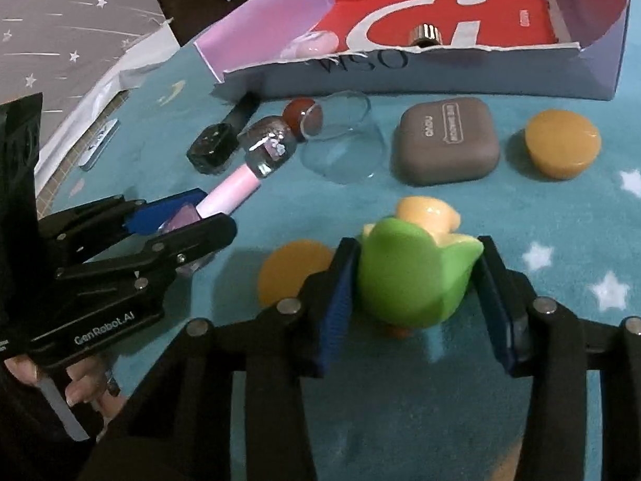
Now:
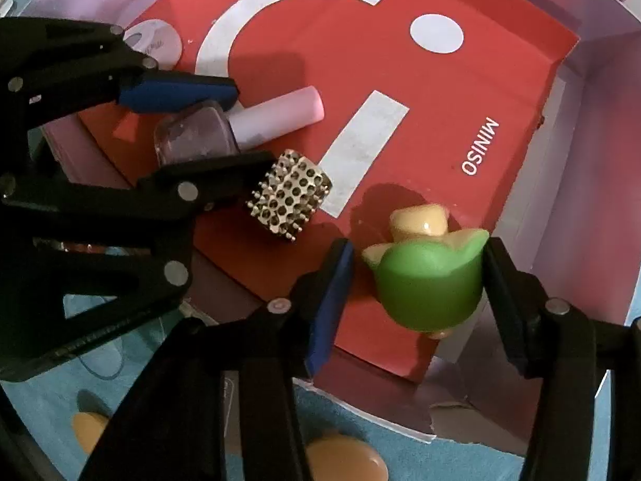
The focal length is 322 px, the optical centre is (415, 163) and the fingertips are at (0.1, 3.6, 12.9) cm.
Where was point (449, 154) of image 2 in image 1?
[511, 25]
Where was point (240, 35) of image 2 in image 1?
[368, 35]
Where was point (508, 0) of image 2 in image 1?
out of view
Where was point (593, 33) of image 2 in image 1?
out of view
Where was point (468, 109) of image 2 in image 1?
[508, 12]
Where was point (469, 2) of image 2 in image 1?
out of view
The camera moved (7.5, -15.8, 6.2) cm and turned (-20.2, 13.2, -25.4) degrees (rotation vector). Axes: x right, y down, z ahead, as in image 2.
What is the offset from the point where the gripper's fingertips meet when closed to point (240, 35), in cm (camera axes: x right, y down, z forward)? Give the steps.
Same point in image 1: (368, 35)
Lens distortion: large, but it has little effect on this depth
With the camera's turn undone = (368, 35) rotated by (20.2, -13.2, 25.4) degrees = (378, -164)
Shift in y = -164 − 35 = -199 px
Pixels from centre = -164 − 163 = -327 px
Depth = (focal length × move down − pixels from centre × move ahead) / shift = (322 × (-15.8) − (-327) × 6.2) / (-199) = (-5087.6 − (-2027.4)) / (-199) = -3060.2 / (-199) = 15.4 cm
Right of the camera ≈ -10.0 cm
Down from the camera ≈ -7.4 cm
From the fingertips = (right, down, depth) − fingertips = (-10.0, -7.4, 15.4) − (0.1, 3.6, 12.9) = (-10.1, -11.0, 2.5) cm
Is that point where the fingertips would close? no
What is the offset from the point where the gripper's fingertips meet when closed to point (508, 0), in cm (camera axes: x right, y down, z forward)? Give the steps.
Same point in image 1: out of view, so can't triangulate
Depth by eye ≈ 17.6 cm
Right of the camera ≈ 5.9 cm
Down from the camera ≈ -10.2 cm
From the fingertips = (right, down, depth) − fingertips = (5.9, -10.2, 17.6) − (0.1, 3.6, 12.9) = (5.8, -13.8, 4.7) cm
Is that point where the fingertips would close? no
